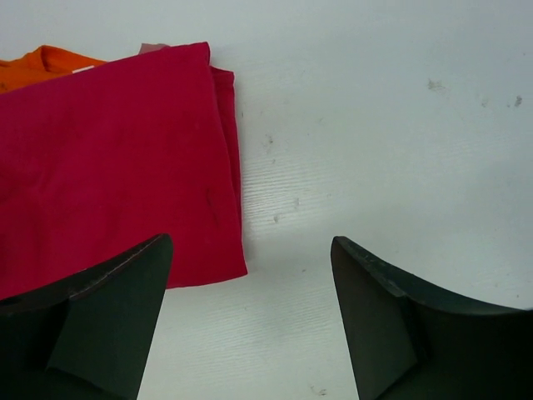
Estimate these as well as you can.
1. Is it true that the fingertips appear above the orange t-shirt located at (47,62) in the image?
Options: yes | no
no
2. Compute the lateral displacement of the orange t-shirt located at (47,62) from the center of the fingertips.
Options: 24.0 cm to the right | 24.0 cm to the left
24.0 cm to the left
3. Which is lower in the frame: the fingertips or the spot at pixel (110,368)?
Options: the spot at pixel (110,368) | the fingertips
the spot at pixel (110,368)
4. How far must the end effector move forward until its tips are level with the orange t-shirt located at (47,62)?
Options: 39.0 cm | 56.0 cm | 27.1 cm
27.1 cm
